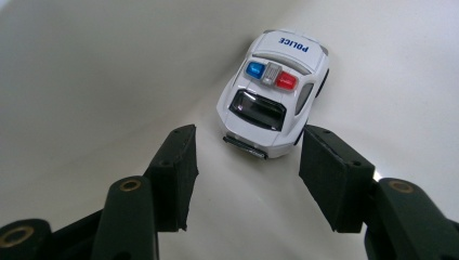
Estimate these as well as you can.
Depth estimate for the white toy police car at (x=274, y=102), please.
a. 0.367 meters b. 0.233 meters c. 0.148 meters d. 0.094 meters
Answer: d
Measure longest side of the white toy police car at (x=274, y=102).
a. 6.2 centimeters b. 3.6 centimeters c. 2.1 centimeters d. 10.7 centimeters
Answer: a
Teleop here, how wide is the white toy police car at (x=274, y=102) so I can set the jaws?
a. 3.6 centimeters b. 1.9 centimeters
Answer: a
